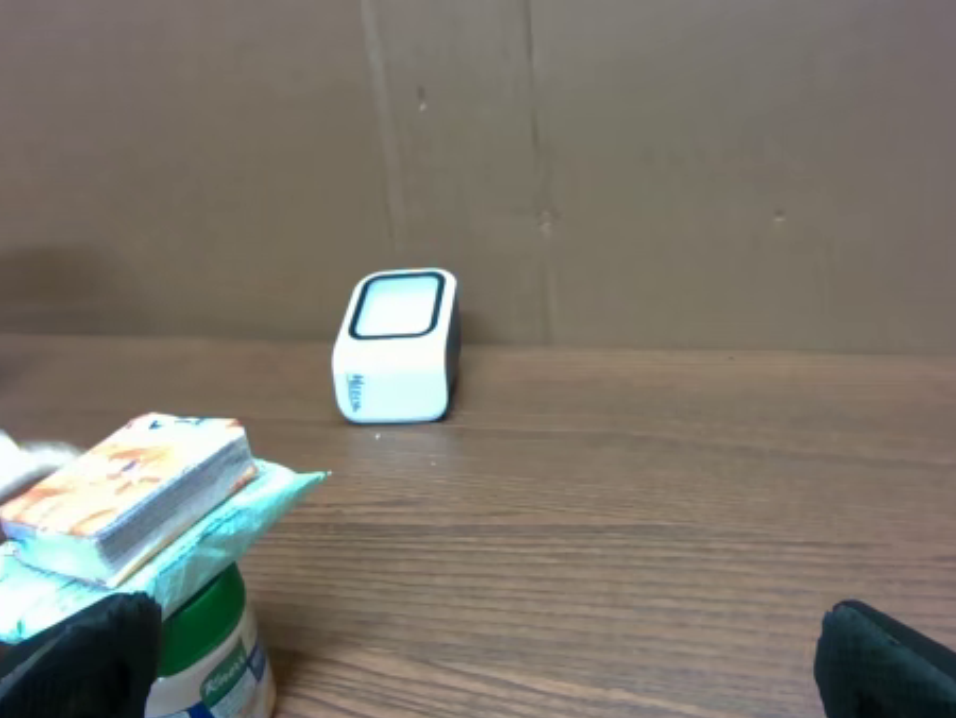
Is the target, the teal packet, left or right of where the fingers are?
=> Left.
Compute the distance along the gripper's forward axis from the finger tips to the teal packet.
=> 10.8 centimeters.
